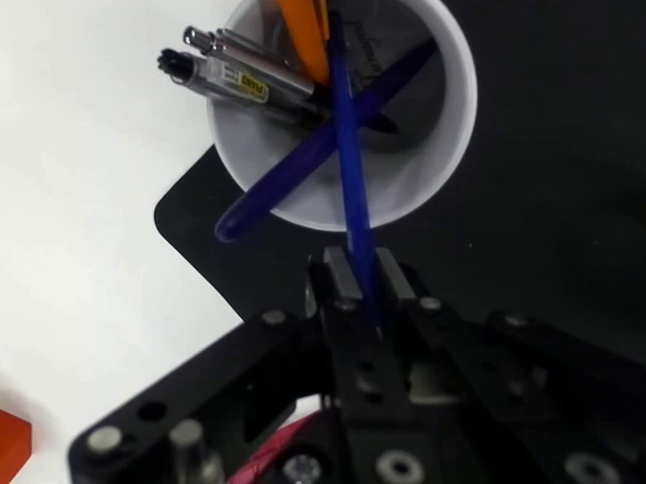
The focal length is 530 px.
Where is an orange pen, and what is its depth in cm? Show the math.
Position in the image: (301, 20)
Edges: (285, 24), (327, 13)
Span in pixels = √((327 − 285)² + (24 − 13)²) = 43 px
Physical span ≈ 1.3 cm
Distance = focal length × physical span ÷ span in pixels = 530 × 1.3 ÷ 43 = 16.0 cm
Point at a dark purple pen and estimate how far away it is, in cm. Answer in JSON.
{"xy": [275, 180], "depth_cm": 18.6}
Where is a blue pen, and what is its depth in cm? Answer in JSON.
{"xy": [351, 155], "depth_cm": 18.1}
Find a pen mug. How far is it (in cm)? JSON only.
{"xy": [462, 97], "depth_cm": 16.2}
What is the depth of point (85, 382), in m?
0.436
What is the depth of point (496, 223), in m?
0.280
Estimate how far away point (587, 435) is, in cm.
7.9
